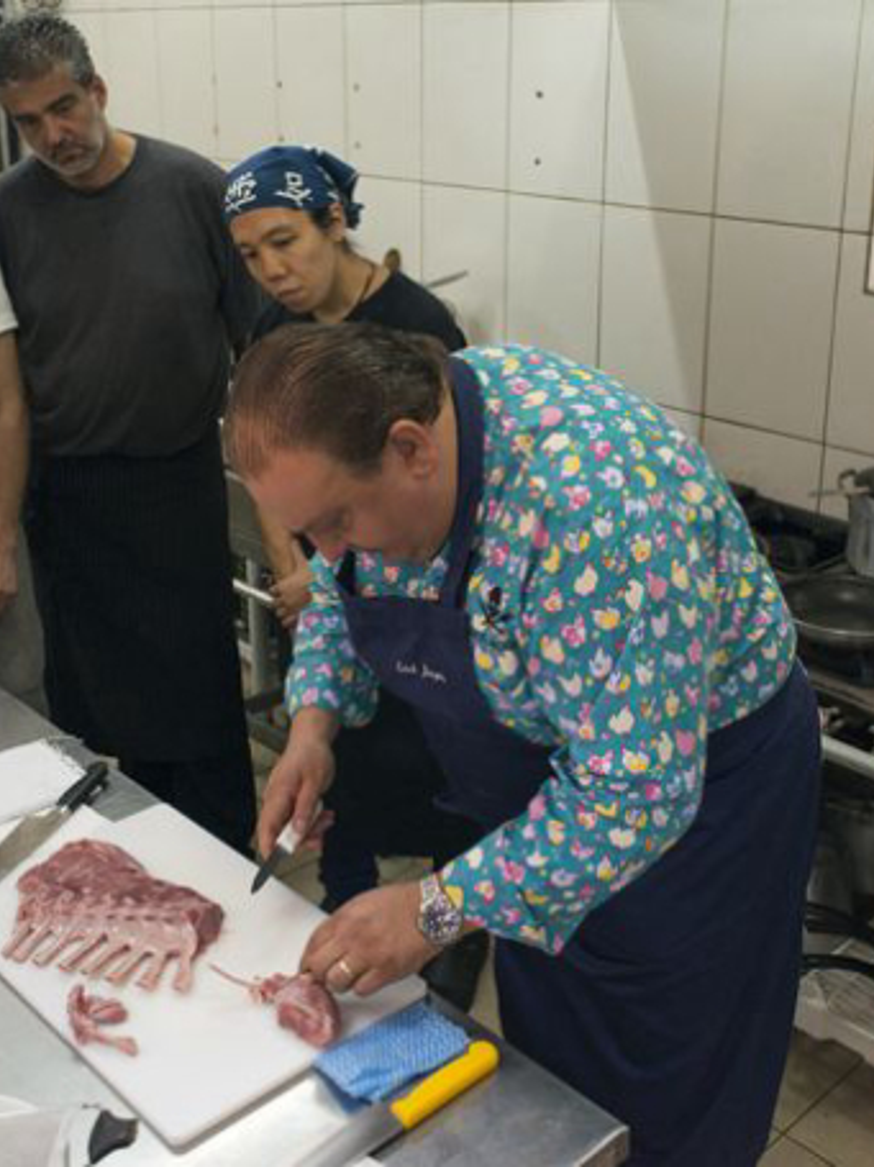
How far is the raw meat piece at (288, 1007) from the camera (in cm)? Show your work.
Opposite edges: (216, 965), (319, 1049)
Real span ≈ 12.1 cm
Span in pixels = √((319 - 216)² + (1049 - 965)²) = 133 px
Focal length ≈ 1440 px
Distance = focal length × real span / span in pixels = 1440 × 12.1 / 133 = 131.0 cm
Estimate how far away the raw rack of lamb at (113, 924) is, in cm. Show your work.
Opposite edges: (16, 884), (221, 931)
Real span ≈ 21.0 cm
Span in pixels = √((221 - 16)² + (931 - 884)²) = 210 px
Distance = focal length × real span / span in pixels = 1440 × 21.0 / 210 = 144.0 cm
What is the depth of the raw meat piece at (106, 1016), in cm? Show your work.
Opposite edges: (73, 987), (135, 1055)
Real span ≈ 8.4 cm
Span in pixels = √((135 - 73)² + (1055 - 987)²) = 92 px
Distance = focal length × real span / span in pixels = 1440 × 8.4 / 92 = 131.5 cm
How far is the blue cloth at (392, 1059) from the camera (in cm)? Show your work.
Opposite edges: (329, 1088), (454, 1021)
Real span ≈ 12.2 cm
Span in pixels = √((454 - 329)² + (1088 - 1021)²) = 142 px
Distance = focal length × real span / span in pixels = 1440 × 12.2 / 142 = 123.7 cm
